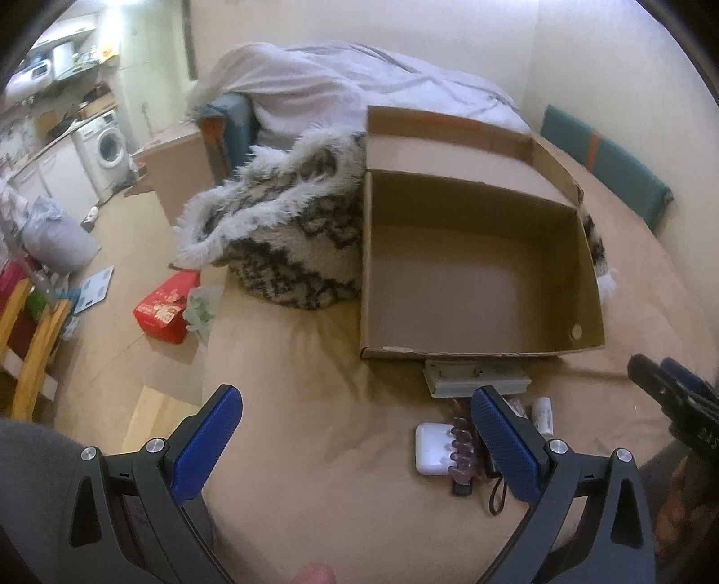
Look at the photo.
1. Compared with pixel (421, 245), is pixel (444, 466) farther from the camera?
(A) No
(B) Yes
(A) No
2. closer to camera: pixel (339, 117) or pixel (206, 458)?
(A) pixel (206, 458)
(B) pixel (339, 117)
(A) pixel (206, 458)
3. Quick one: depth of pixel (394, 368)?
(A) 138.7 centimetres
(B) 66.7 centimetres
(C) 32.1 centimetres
(C) 32.1 centimetres
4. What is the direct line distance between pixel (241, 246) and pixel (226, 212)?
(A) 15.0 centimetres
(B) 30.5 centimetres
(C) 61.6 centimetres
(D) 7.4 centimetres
(D) 7.4 centimetres
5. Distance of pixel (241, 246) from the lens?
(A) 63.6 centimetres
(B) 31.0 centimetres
(B) 31.0 centimetres
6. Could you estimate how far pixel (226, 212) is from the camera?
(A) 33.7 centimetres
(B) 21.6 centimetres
(A) 33.7 centimetres
